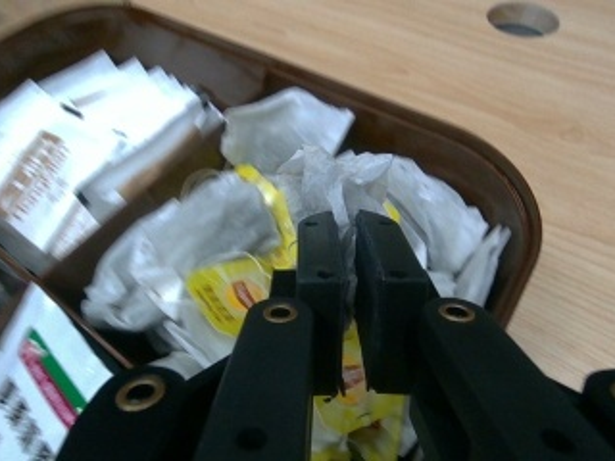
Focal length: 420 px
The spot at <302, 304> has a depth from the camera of 7.4 cm.
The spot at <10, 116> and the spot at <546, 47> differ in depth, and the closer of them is the spot at <10, 116>.
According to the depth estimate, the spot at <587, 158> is 22.3 cm from the camera.
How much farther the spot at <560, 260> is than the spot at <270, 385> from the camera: 13.2 cm.
